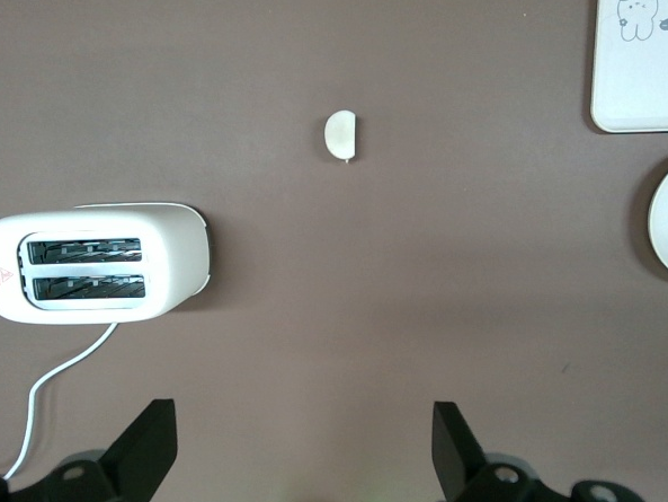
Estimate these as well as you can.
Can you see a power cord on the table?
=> Yes, a white one.
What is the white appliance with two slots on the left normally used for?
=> It is a toaster, normally used for toasting slices of bread.
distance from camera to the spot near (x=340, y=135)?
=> 592 mm
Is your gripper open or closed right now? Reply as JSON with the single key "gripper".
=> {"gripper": "open"}
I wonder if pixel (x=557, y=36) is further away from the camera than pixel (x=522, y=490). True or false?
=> true
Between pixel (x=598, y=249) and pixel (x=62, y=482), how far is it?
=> 704 mm
